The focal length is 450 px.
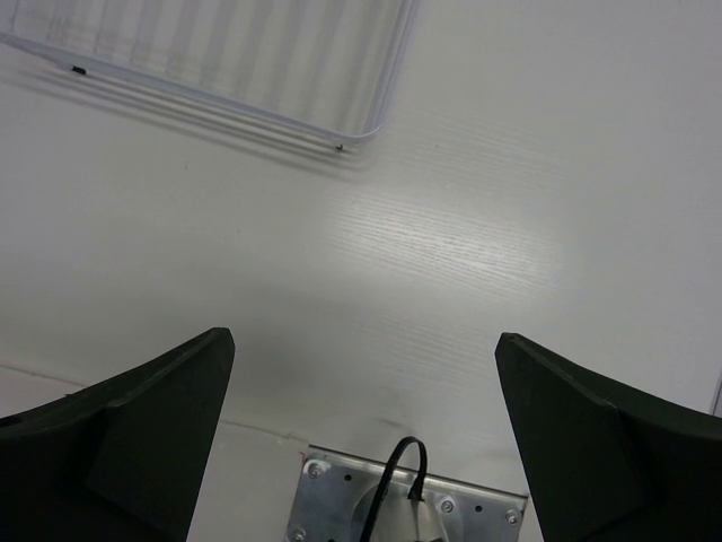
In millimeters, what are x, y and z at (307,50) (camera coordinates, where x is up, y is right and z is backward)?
(197, -54, -384)

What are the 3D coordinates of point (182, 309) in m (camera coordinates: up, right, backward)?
(-0.029, -0.164, -0.387)

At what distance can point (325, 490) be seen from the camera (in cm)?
36.9

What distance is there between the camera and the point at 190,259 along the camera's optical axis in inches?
15.21

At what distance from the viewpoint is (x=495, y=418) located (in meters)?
0.400

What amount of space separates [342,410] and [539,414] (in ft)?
0.993

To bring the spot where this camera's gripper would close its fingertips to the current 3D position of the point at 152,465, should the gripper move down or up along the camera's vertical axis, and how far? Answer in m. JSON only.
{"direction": "down", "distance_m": 0.019}

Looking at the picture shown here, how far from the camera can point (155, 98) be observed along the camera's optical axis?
38.2 centimetres

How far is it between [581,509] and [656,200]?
39.5cm

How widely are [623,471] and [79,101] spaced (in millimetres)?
462

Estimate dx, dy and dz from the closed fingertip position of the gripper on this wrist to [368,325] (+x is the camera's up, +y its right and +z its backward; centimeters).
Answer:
(-2.2, 0.2, -24.5)

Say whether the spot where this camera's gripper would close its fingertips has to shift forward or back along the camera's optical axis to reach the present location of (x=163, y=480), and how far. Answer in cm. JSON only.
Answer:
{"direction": "back", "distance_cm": 4.9}

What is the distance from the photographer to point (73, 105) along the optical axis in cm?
38.0

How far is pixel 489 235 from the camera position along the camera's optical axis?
39.4cm

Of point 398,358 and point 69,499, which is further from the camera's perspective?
point 398,358

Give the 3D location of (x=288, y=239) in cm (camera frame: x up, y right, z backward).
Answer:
(3.2, -7.1, -38.9)

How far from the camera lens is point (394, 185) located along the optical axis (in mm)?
391

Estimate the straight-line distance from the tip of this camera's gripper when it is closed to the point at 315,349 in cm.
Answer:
25.2

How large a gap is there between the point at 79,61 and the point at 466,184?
1.151 feet

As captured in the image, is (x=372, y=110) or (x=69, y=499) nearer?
(x=69, y=499)

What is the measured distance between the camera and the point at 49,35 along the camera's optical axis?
377 millimetres

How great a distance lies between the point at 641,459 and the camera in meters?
0.071

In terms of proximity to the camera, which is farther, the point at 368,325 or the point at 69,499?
the point at 368,325

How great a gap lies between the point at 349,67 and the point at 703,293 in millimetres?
381

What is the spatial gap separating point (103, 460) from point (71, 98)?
41.2cm
